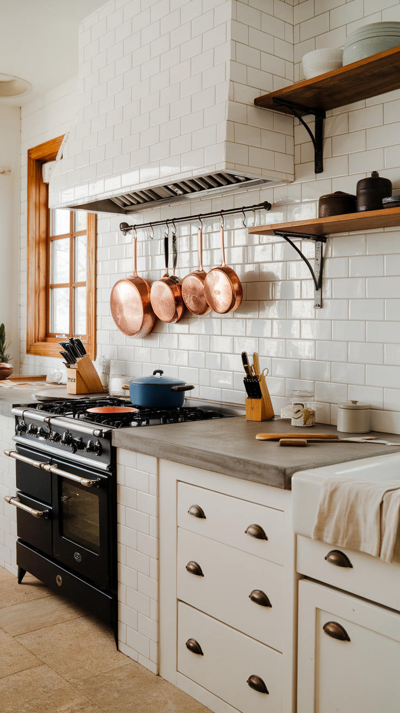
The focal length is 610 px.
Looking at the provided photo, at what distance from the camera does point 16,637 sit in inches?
103

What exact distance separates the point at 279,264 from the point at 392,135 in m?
0.71

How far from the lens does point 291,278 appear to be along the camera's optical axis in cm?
267

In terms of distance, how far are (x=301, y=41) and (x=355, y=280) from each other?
1106 millimetres

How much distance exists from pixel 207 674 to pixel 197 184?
6.96ft

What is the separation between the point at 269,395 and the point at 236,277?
58 cm

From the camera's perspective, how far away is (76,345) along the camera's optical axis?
145 inches

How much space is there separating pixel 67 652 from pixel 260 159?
217 centimetres

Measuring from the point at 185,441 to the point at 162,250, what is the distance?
5.18 feet

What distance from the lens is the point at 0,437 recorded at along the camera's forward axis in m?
3.49

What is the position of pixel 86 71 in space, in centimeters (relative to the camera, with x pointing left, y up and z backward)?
(61, 154, -327)

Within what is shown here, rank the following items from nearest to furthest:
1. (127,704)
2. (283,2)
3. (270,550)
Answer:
(270,550) < (127,704) < (283,2)

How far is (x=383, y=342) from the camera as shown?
230 centimetres

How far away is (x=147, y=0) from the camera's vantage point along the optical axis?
2.85 meters

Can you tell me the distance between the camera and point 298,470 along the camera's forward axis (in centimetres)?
174

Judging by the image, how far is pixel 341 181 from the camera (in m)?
2.46

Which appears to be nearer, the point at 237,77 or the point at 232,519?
the point at 232,519

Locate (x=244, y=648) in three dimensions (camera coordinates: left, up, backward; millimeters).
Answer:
(-140, -914, -1902)

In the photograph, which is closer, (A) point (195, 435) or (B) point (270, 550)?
(B) point (270, 550)

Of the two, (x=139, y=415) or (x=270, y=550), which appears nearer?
(x=270, y=550)

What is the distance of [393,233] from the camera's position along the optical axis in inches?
88.7

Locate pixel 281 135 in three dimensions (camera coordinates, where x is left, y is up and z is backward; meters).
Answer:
(-0.35, 0.95, -2.60)

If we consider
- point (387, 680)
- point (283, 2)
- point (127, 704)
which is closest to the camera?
point (387, 680)
